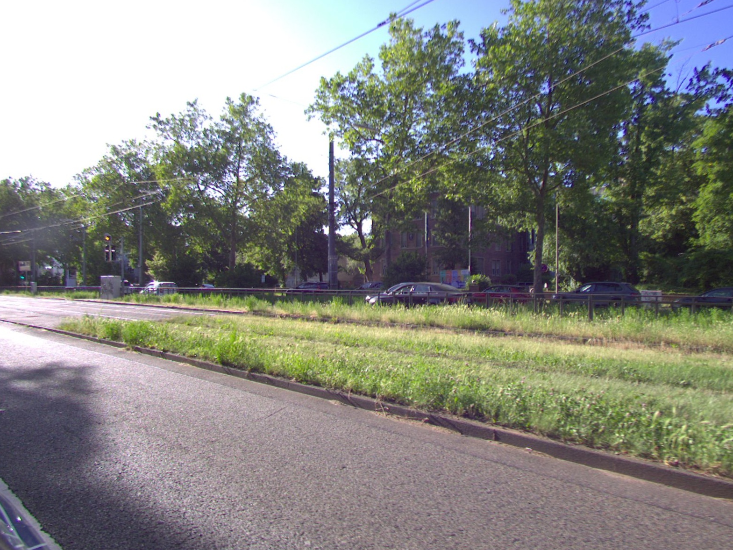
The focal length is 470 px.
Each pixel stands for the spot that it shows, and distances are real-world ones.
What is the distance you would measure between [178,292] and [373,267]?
48.3 metres

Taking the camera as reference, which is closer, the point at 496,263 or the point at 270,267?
the point at 270,267

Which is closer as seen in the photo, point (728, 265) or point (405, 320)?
point (405, 320)

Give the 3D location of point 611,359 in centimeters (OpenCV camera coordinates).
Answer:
(412, 138, 782)

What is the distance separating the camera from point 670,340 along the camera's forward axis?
30.4ft

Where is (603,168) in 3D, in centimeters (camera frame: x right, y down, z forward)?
(1115, -485, 2190)

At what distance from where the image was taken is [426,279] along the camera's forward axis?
85.5 feet

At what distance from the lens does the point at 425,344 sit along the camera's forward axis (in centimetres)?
945

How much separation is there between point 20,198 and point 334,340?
87.6 m

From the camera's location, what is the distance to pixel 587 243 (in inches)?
1467

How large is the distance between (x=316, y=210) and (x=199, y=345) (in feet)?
162

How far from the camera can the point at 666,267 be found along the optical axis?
1390 inches

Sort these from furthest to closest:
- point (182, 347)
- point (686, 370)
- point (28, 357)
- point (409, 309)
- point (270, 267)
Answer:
point (270, 267)
point (409, 309)
point (28, 357)
point (182, 347)
point (686, 370)

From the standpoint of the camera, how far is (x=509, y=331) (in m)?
11.5

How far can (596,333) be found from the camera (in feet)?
33.6

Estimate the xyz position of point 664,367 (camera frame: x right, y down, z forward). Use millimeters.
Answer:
(4298, 1291, 6716)

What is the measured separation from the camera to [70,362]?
28.4ft

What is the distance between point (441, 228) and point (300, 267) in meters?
17.6

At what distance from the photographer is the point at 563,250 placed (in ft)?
128

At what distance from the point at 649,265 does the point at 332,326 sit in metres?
36.0

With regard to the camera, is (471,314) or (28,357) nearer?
(28,357)

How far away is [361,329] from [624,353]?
6833mm

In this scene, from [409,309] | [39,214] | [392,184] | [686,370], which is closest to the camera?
[686,370]
